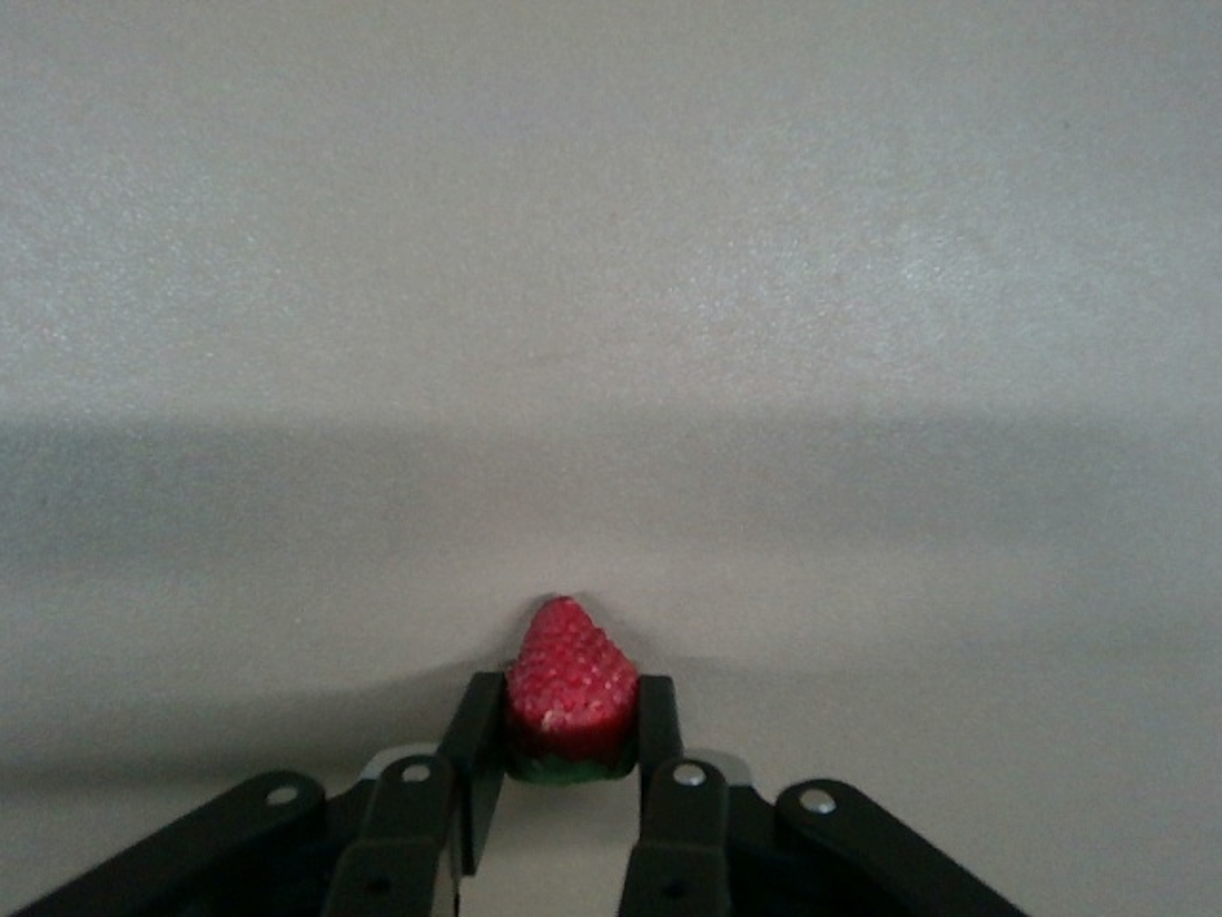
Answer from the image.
Q: Is the strawberry's width under 0.4 inches?
A: No
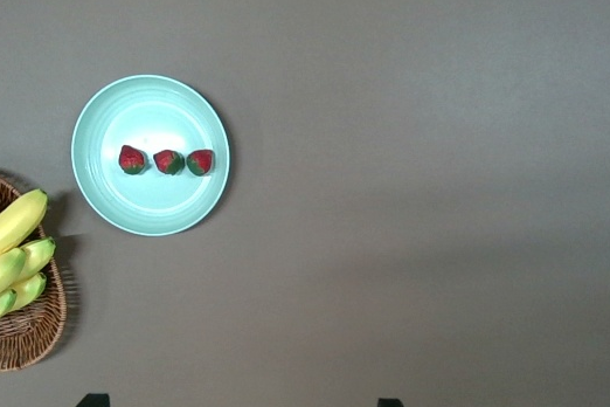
Q: Is the plate's width under 13 inches?
A: Yes
